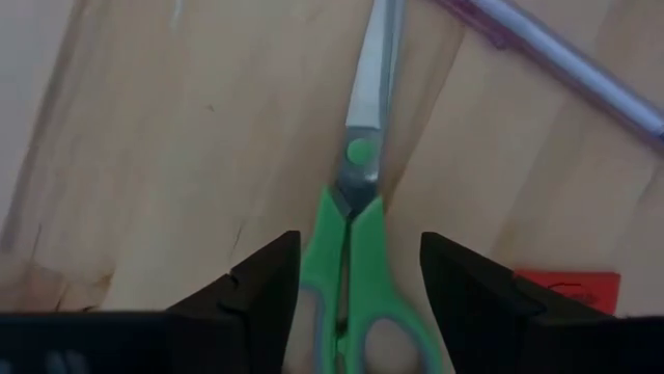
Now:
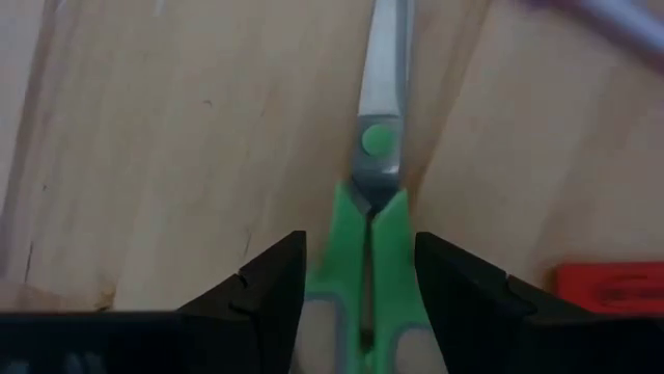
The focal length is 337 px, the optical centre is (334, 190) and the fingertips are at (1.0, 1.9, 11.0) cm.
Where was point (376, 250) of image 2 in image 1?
[353, 248]
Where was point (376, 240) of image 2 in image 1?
[353, 240]
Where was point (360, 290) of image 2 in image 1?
[338, 284]
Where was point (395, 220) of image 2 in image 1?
[371, 223]
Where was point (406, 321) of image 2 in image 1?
[377, 312]
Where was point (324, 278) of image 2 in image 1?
[307, 272]
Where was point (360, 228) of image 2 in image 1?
[341, 228]
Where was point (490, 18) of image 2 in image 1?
[462, 53]
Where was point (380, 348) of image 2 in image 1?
[352, 335]
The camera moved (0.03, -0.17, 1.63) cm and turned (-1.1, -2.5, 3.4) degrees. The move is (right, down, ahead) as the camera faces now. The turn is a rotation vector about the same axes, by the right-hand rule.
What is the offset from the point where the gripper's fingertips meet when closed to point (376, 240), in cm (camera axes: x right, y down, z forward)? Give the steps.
Match in image 1: (353, 240)
Lens distortion: small
Without the rotation = (353, 240) rotated by (1.1, 2.5, -3.4) degrees = (370, 232)
Shift in y = 232 - 240 = -8 px, too small to triangulate
Depth ≈ 11.6 cm
Right of the camera = (x - centre x) · depth / focal length = (376 - 334) · 11.6 / 337 = 1.4 cm
Down from the camera = (y - centre y) · depth / focal length = (240 - 190) · 11.6 / 337 = 1.7 cm
Offset = (right, down, depth) - fingertips = (1.4, 1.7, 11.6) - (1.0, 1.9, 11.0) = (0.4, -0.2, 0.6) cm
Between the fingers? maybe
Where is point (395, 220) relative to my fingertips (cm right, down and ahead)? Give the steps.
Match in image 1: (371, 223)
Lens distortion: small
Without the rotation = (371, 223) rotated by (1.1, 2.5, -3.4) degrees = (388, 214)
Shift in x = 388 - 395 = -7 px, too small to triangulate
Depth ≈ 11.6 cm
Right of the camera = (x - centre x) · depth / focal length = (395 - 334) · 11.6 / 337 = 2.1 cm
Down from the camera = (y - centre y) · depth / focal length = (220 - 190) · 11.6 / 337 = 1.0 cm
Offset = (right, down, depth) - fingertips = (2.1, 1.0, 11.6) - (1.0, 1.9, 11.0) = (1.1, -0.9, 0.6) cm
Between the fingers? maybe
